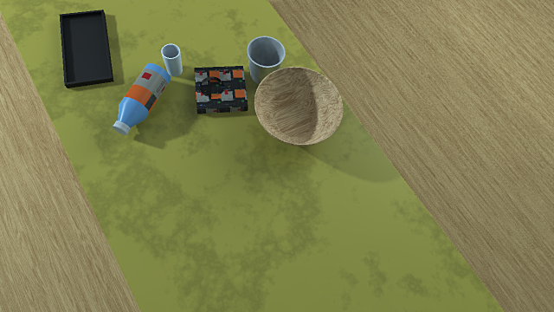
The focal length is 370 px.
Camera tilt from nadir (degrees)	24
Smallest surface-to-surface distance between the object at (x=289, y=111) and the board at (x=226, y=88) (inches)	1.4
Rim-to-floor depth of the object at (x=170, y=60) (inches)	2.3
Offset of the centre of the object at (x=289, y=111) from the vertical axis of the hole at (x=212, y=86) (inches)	7.4
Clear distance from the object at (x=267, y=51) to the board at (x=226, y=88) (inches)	0.5
